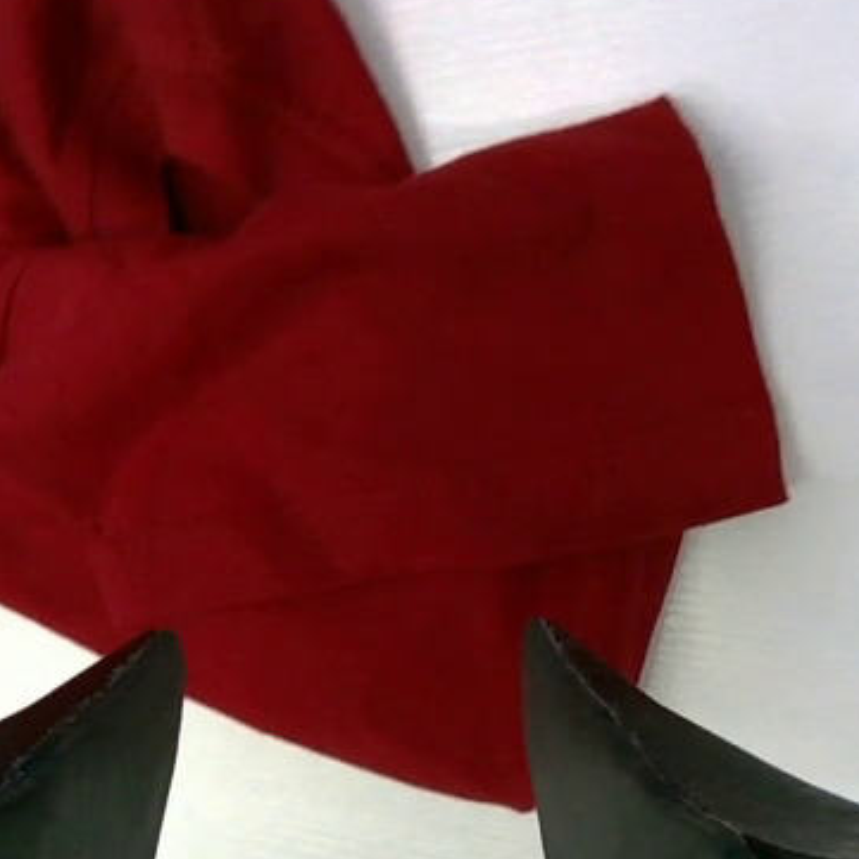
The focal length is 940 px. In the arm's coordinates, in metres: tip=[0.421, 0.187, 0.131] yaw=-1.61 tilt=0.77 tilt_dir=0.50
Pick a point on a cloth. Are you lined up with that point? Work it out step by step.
Cloth: at (96, 324)
Spot straight below the gripper: (511, 533)
Error right in the image: about -0.096 m
Error up in the image: about 0.047 m
Image right, in the arm's axes = (cos(yaw), sin(yaw)) = (cos(-1.61), sin(-1.61)) = (-0.039, -0.999)
Image up, in the arm's axes = (-sin(yaw), cos(yaw)) = (0.999, -0.039)
Move = error right * image right + error up * image up = -0.096 * (-0.039, -0.999) + 0.047 * (0.999, -0.039) = (0.051, 0.094) m
Target = tip + move = (0.421, 0.187) + (0.051, 0.094) = (0.472, 0.281) m
Length of the move = sqrt(0.051^2 + 0.094^2) = 0.107 m
Lined up (within 0.02 m)? 0.107 >= 0.02, so no
